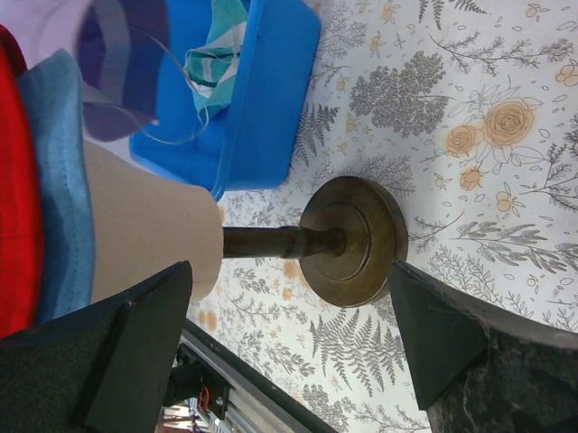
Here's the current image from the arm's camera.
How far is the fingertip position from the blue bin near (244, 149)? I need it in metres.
0.315 m
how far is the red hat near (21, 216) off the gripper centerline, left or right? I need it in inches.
4.0 in to the left
